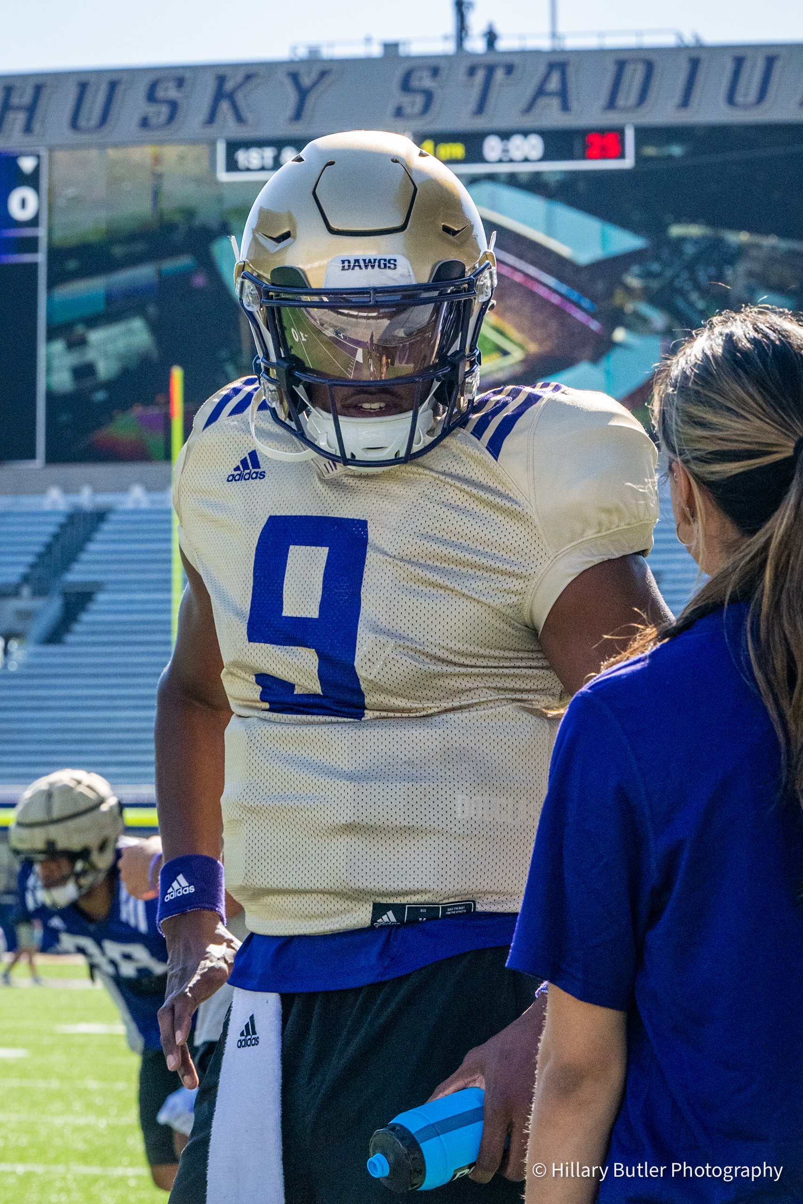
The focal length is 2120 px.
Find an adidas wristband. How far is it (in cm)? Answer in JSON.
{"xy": [192, 888], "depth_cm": 203.9}
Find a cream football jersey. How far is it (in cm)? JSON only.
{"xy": [396, 647], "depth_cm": 185.4}
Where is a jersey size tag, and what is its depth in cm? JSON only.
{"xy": [417, 912], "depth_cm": 182.3}
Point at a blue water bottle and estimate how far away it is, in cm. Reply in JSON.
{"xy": [429, 1143], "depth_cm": 161.4}
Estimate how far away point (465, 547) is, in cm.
186.7
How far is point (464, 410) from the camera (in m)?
1.940
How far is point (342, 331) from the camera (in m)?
1.936
